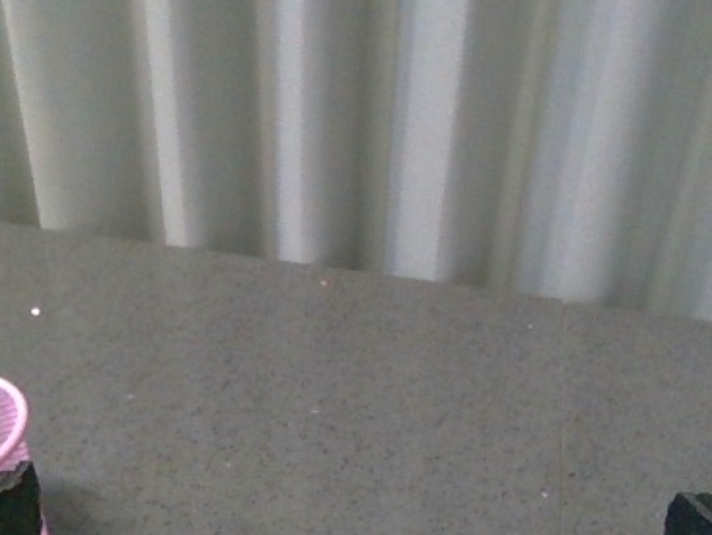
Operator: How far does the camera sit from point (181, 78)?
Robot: 658 millimetres
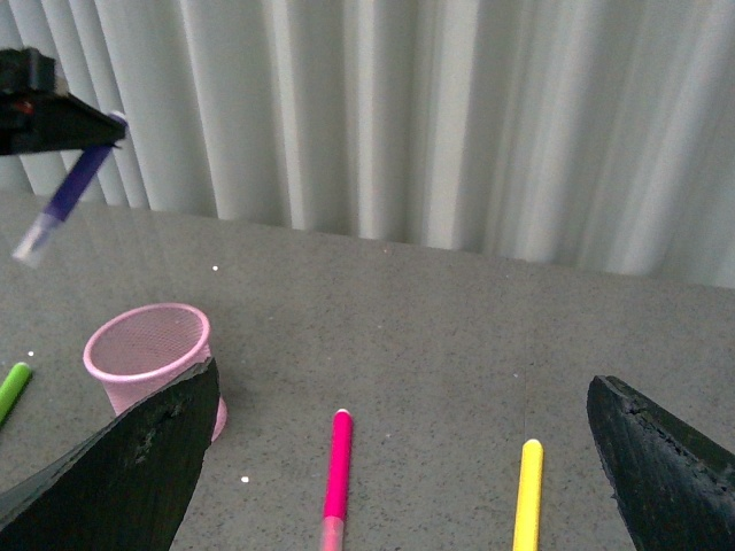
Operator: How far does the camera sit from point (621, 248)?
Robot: 617 millimetres
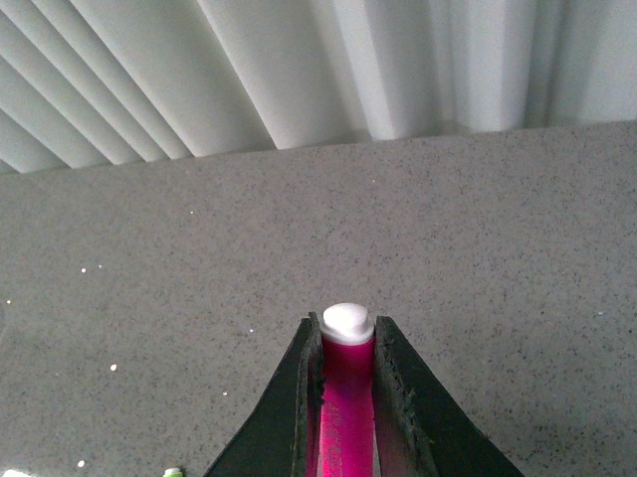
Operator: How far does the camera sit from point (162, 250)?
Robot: 481 millimetres
